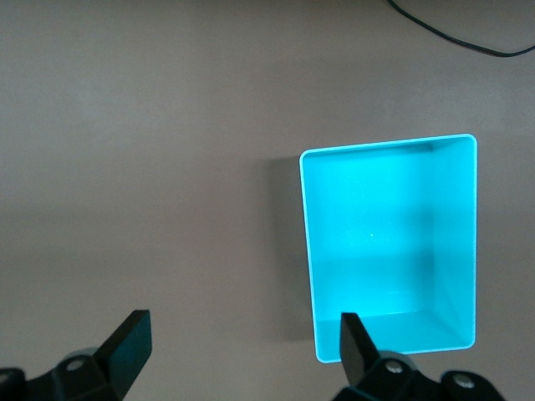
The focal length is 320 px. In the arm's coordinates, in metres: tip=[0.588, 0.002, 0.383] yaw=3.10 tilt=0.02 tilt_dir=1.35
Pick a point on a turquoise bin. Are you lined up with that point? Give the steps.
Turquoise bin: at (389, 206)
Spot straight below the gripper: (261, 206)
Error right in the image: about 0.212 m
Error up in the image: about -0.002 m
Image right, in the arm's axes = (cos(yaw), sin(yaw)) = (cos(3.10), sin(3.10)) = (-0.999, 0.042)
Image up, in the arm's axes = (-sin(yaw), cos(yaw)) = (-0.042, -0.999)
Move = error right * image right + error up * image up = 0.212 * (-0.999, 0.042) + (-0.002) * (-0.042, -0.999) = (-0.212, 0.011) m
Goal = tip + move = (0.588, 0.002) + (-0.212, 0.011) = (0.376, 0.013) m
Length of the move = sqrt((-0.212)^2 + 0.011^2) = 0.212 m
Lined up (within 0.02 m)? 0.212 >= 0.02, so no
